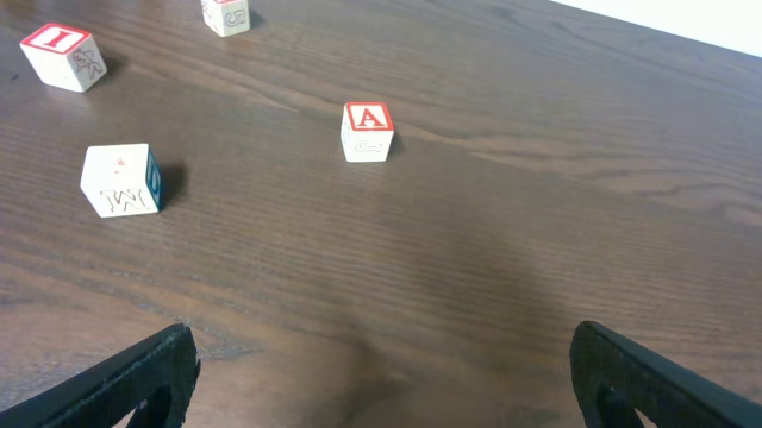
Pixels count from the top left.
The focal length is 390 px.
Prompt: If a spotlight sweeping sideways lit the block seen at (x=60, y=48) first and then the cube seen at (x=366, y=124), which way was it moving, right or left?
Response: right

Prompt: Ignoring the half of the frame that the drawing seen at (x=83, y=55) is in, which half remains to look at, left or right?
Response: right

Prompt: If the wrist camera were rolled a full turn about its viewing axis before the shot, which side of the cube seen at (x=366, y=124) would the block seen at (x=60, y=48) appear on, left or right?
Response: left

